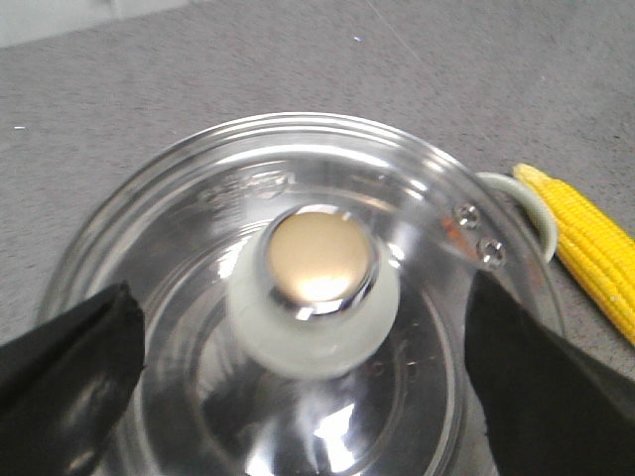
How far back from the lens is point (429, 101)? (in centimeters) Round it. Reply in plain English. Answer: Point (429, 101) sits 50 cm from the camera.
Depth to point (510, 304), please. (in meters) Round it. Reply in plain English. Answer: From the viewpoint of this photo, point (510, 304) is 0.09 m away.
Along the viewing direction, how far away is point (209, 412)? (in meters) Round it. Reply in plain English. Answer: Measured from the camera, point (209, 412) is 0.27 m away.
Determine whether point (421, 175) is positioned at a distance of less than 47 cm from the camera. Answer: Yes.
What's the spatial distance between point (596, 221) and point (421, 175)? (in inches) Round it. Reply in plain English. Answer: Point (421, 175) lies at a distance from point (596, 221) of about 7 in.
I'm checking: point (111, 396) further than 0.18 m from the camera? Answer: No.
